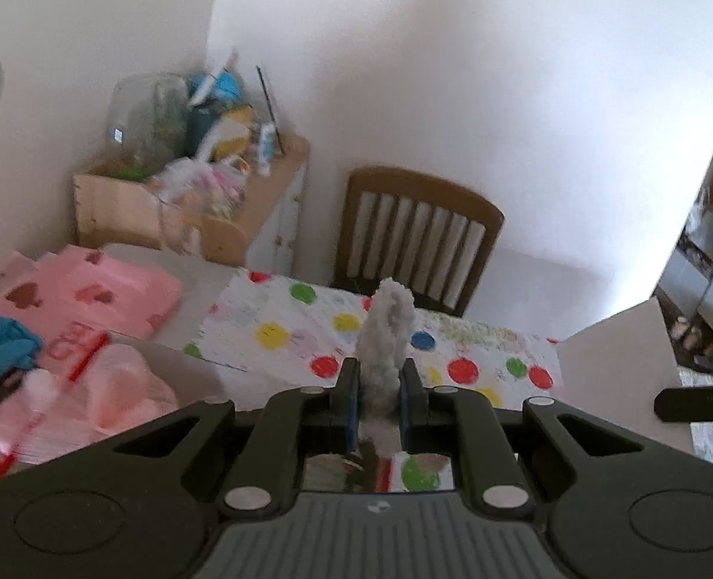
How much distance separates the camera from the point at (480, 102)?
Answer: About 42.3 inches.
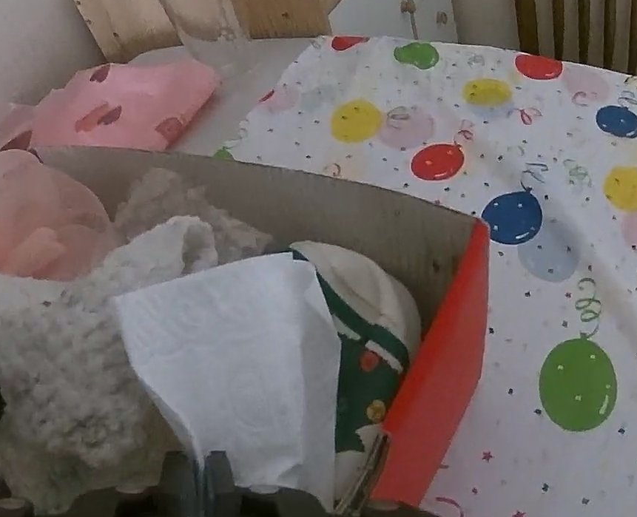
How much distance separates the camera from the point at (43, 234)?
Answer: About 9.3 inches.
